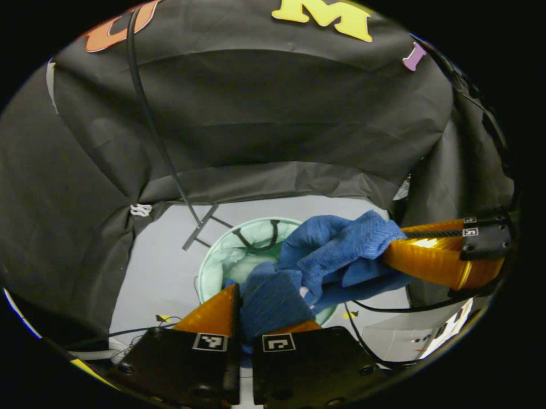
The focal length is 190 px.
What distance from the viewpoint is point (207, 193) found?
30.57 inches

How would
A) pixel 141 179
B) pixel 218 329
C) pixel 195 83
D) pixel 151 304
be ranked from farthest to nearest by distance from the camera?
pixel 141 179, pixel 151 304, pixel 195 83, pixel 218 329

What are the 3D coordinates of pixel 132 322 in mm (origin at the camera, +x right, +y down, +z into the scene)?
(-548, 553, 409)

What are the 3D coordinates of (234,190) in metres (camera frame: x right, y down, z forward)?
(-0.171, -0.071, 0.789)

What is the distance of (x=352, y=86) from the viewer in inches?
17.01

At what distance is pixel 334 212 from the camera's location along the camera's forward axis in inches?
33.84

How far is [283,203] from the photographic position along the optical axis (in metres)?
0.87

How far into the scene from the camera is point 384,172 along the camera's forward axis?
0.78 meters

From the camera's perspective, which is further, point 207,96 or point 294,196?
point 294,196

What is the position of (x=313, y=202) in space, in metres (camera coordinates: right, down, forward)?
(0.202, -0.012, 0.884)

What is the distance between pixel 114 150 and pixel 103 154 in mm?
68

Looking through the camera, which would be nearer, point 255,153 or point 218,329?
point 218,329

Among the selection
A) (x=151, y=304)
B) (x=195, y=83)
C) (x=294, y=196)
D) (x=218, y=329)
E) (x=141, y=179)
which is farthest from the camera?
(x=294, y=196)

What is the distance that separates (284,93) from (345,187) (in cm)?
59.3

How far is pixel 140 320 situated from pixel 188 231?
1.682ft

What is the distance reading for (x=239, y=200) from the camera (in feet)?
2.75

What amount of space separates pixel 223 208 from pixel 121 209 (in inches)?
21.20

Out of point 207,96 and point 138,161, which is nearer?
point 207,96

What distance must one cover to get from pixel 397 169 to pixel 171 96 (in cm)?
102.3

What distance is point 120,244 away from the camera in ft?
2.05

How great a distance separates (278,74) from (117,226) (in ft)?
3.26

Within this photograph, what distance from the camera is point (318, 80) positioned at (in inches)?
16.65

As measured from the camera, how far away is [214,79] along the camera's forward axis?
0.38 metres
